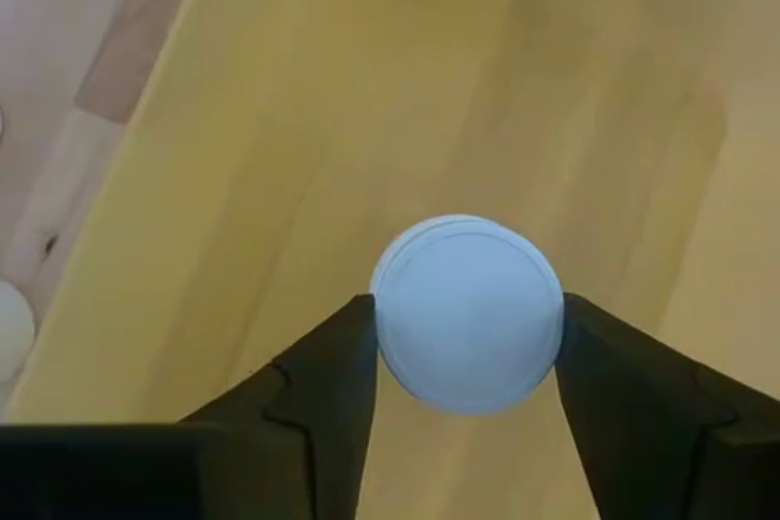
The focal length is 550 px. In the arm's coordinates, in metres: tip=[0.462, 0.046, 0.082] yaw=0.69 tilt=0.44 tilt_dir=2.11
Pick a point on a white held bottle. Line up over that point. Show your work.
White held bottle: at (465, 335)
Going straight down, the gripper lands at: (468, 316)
Error right in the picture ≈ -0.002 m
Error up in the picture ≈ -0.002 m
Picture right, in the arm's axes = (cos(yaw), sin(yaw)) = (cos(0.69), sin(0.69)) = (0.771, 0.637)
Picture up, in the arm's axes = (-sin(yaw), cos(yaw)) = (-0.637, 0.771)
Move = error right × picture right + error up × picture up = -0.002 × (0.771, 0.637) + (-0.002) × (-0.637, 0.771) = (0.000, -0.003) m
Target = tip + move = (0.462, 0.046) + (0.000, -0.003) = (0.462, 0.043) m
Length of the move = √(0.000² + (-0.003)²) = 0.003 m
Already lined up (within 0.02 m)? 0.003 < 0.02, so yes
